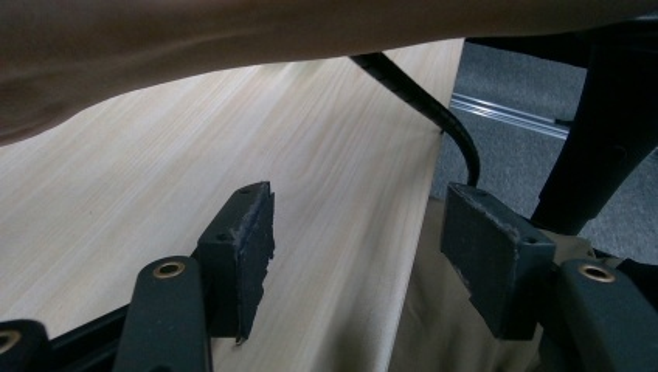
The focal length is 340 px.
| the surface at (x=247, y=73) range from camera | 234 mm |
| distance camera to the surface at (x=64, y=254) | 149 mm |
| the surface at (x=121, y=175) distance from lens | 176 mm |
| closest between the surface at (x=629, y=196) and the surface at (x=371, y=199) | The surface at (x=371, y=199) |
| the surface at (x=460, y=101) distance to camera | 1177 mm |
